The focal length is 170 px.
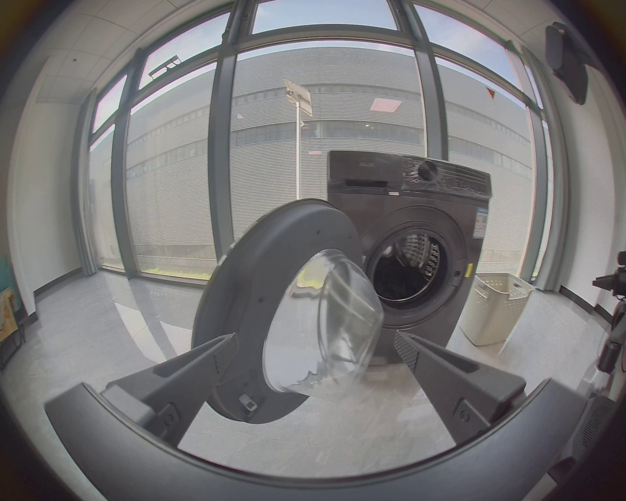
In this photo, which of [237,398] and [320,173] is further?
[320,173]

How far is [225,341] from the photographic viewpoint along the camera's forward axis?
0.274ft

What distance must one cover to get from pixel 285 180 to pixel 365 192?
0.768 metres

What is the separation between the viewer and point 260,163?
1051mm

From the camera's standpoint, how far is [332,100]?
87.9 centimetres

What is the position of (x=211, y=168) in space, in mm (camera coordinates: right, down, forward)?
(-661, -528, 938)

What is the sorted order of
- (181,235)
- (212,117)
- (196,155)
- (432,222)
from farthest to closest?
(181,235) → (196,155) → (212,117) → (432,222)

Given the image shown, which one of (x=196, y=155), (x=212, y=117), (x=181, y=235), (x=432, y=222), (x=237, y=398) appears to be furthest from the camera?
(x=181, y=235)

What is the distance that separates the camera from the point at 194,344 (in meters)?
0.136

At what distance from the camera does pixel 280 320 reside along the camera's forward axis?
20.7 centimetres

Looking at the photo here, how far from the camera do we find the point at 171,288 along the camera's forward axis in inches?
49.85

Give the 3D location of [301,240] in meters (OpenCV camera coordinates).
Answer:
(-0.015, -0.013, 0.222)

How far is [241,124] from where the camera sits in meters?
0.977

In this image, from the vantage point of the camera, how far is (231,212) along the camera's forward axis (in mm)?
1163

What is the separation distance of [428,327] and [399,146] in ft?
3.482

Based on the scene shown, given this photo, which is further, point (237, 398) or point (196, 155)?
point (196, 155)

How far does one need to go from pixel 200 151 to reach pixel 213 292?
4.541 ft

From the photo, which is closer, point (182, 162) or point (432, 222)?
point (432, 222)

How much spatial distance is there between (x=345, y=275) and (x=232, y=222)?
3.727 feet

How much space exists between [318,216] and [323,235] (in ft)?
0.109

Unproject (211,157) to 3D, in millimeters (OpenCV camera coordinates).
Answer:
(-660, -604, 915)

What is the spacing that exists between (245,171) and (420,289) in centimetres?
124.8

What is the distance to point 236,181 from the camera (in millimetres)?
1101
